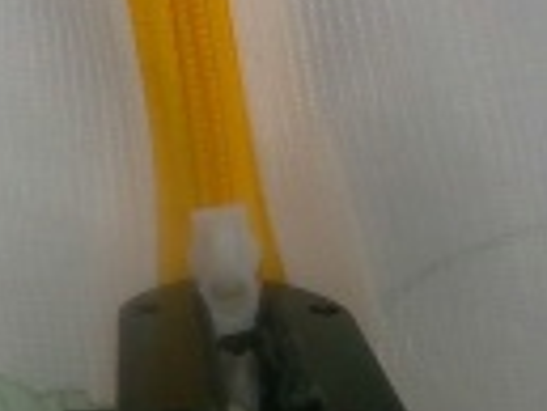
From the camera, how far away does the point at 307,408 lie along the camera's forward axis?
8.0cm

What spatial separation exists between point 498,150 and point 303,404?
8.2 centimetres

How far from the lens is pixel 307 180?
0.128m

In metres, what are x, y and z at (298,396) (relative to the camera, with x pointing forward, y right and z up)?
(0.083, 0.002, -0.017)

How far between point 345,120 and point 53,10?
0.045 metres

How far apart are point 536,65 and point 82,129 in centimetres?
7.6

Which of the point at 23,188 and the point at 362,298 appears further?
the point at 362,298

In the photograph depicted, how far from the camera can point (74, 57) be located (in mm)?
112

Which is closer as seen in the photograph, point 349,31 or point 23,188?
point 23,188

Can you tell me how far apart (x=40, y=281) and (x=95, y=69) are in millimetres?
27

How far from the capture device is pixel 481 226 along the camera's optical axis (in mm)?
152

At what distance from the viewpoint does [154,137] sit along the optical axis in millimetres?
112

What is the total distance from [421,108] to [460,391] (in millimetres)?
45

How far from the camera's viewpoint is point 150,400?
80 mm

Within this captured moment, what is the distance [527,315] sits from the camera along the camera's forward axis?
152 millimetres

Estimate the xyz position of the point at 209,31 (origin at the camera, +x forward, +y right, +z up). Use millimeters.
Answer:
(113, -8, 20)

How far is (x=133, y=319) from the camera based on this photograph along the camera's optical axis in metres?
0.095

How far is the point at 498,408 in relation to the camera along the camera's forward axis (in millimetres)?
151

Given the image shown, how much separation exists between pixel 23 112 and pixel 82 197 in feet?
0.041

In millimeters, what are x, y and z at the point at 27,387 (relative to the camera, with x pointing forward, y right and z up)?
(113, -31, -23)
